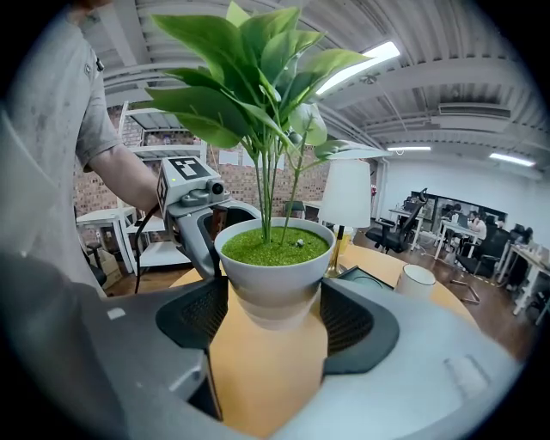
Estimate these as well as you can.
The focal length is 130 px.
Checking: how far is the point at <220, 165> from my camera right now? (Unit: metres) Approximately 1.92 metres.
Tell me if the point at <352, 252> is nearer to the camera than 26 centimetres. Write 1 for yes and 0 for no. 0
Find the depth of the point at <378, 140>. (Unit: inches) Approximately 128 inches.
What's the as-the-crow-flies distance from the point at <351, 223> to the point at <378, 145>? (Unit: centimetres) Approximately 453 centimetres.
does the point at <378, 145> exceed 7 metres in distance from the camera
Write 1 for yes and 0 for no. 0
